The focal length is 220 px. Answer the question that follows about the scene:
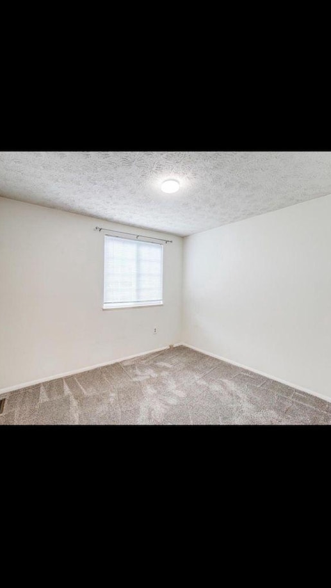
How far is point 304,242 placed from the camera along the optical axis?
8.58 ft

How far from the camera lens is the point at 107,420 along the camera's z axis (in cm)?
191

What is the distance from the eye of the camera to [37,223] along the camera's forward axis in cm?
253

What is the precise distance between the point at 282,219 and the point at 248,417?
2.32 metres

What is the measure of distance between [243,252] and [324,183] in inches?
48.4

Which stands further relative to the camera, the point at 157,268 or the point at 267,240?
the point at 157,268

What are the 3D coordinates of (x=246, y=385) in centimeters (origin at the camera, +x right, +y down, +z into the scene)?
(96, 110, 267)

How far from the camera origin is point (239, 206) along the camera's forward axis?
8.87 feet

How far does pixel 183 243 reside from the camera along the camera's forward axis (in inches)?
162

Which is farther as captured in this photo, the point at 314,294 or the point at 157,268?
the point at 157,268

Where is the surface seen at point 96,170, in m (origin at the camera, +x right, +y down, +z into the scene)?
(-0.60, -1.08, 1.82)

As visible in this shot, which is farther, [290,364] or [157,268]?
[157,268]

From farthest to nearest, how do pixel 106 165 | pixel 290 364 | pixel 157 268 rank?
pixel 157 268 > pixel 290 364 > pixel 106 165

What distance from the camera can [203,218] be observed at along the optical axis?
314cm

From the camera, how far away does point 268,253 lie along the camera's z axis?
9.66 ft

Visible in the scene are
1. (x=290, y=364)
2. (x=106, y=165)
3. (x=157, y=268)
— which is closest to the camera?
(x=106, y=165)

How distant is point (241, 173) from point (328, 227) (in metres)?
1.26

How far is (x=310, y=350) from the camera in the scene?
2.61 m

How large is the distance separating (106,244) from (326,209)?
2756 millimetres

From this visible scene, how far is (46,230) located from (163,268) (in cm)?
198

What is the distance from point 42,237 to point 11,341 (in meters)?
1.28

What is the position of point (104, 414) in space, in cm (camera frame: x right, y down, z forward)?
(-58, 111, 200)

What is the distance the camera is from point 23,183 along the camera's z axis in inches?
78.9
